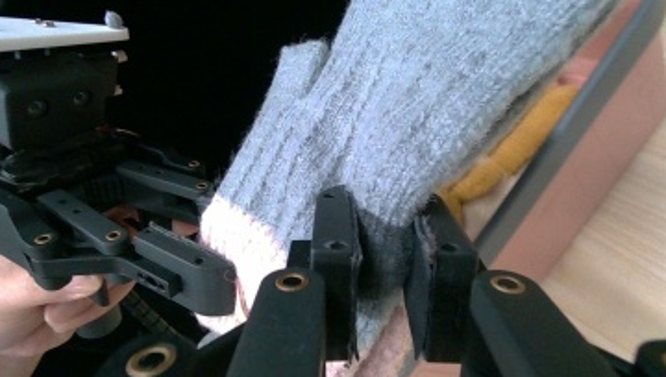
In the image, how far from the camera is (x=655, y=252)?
19.3 cm

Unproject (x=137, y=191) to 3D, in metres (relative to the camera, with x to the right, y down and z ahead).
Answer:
(-0.096, 0.001, 0.197)

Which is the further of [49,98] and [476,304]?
[49,98]

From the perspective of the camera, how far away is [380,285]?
95 millimetres

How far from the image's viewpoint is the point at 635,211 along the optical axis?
20.5 centimetres

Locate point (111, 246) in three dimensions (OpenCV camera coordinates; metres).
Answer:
(-0.081, 0.021, 0.147)

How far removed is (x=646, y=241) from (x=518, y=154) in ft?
0.247

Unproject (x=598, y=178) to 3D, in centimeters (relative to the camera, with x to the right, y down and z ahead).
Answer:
(13.2, -0.5, 19.8)

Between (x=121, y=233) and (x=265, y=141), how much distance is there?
0.220 ft

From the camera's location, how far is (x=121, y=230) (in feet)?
0.506

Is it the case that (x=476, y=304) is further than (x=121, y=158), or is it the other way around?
(x=121, y=158)

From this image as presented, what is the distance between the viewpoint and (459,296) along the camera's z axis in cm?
7.5

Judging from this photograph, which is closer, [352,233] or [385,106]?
[352,233]

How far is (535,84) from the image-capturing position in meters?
0.083

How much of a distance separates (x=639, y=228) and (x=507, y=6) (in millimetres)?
177

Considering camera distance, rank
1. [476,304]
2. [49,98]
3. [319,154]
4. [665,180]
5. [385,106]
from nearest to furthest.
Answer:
[476,304], [385,106], [319,154], [49,98], [665,180]

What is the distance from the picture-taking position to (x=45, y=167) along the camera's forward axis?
0.177 meters

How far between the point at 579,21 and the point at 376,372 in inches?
3.63

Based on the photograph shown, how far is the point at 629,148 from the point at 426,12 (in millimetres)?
168

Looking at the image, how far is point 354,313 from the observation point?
0.077 meters

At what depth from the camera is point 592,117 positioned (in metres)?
0.161

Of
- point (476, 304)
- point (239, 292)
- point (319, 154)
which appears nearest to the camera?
point (476, 304)

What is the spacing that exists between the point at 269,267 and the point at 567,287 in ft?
0.558
